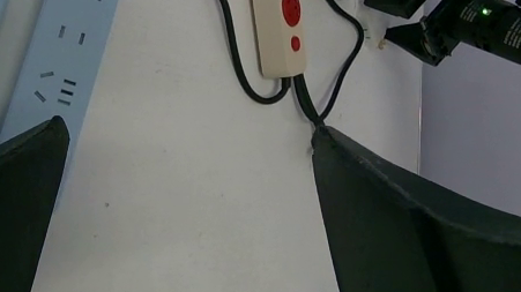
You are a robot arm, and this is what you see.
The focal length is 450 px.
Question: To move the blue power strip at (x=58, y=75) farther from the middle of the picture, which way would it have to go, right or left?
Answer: left

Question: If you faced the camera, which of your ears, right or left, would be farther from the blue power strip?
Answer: left

